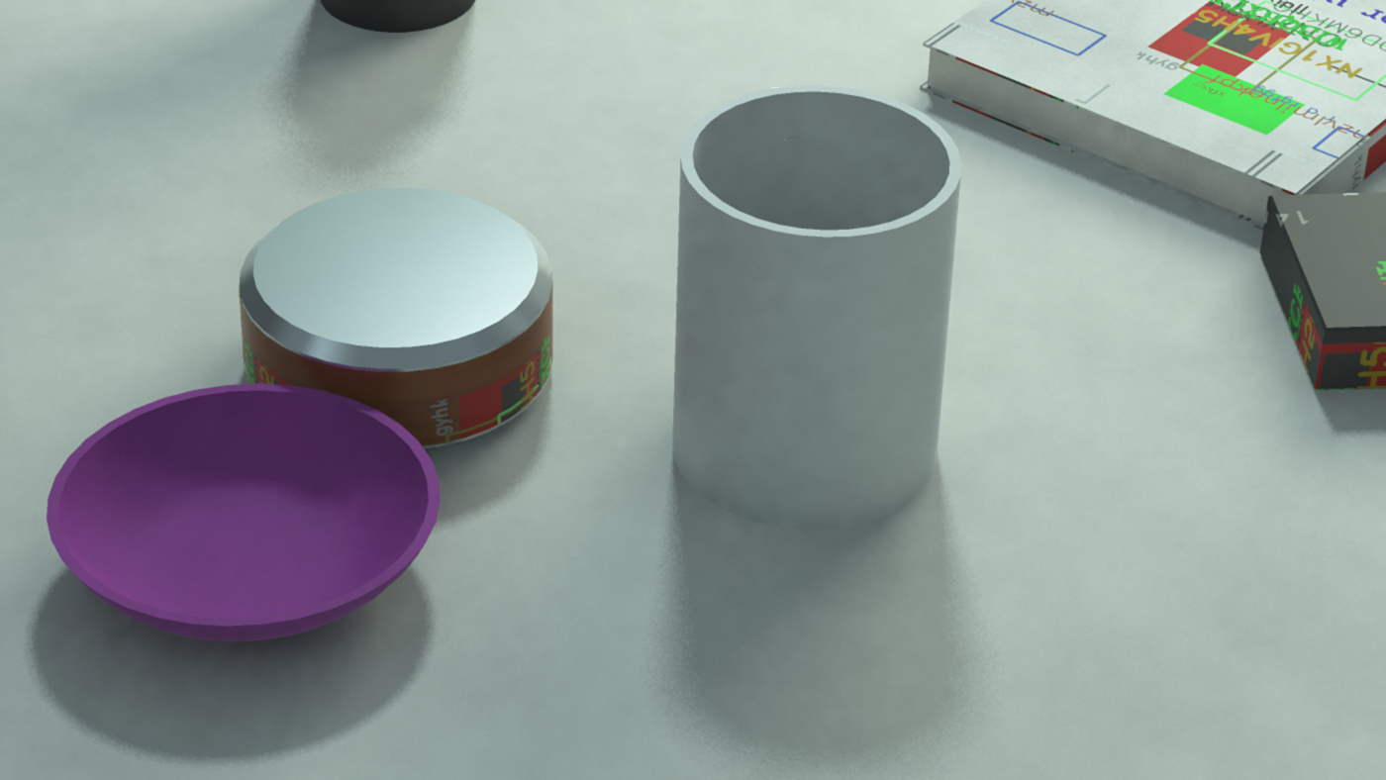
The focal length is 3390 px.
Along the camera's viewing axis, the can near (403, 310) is 36 inches out.
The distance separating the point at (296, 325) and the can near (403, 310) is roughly 1 inch.
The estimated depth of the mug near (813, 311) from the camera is 33 inches.
